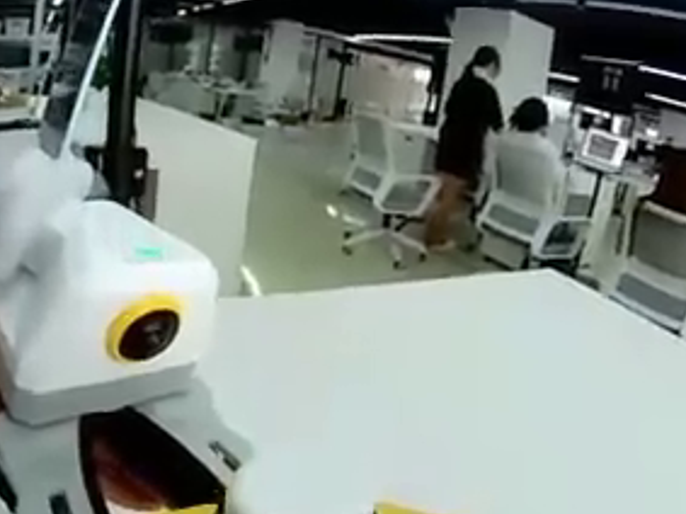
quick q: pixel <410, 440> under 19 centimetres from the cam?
No
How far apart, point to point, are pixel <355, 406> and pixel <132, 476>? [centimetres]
26.5 centimetres
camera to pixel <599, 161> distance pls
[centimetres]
318.3 centimetres
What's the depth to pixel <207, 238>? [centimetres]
199.6 centimetres
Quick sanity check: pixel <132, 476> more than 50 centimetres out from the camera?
No
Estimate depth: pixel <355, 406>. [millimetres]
431 millimetres
